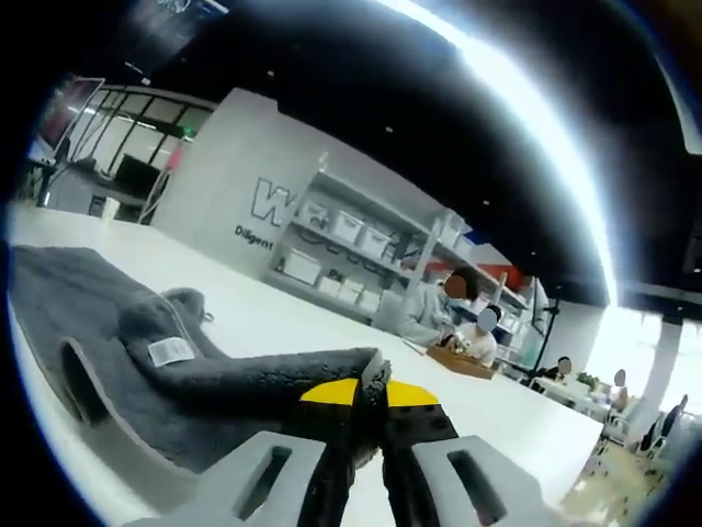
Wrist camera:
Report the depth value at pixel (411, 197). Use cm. 309
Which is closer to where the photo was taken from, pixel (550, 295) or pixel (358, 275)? pixel (358, 275)
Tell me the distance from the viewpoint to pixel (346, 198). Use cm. 261
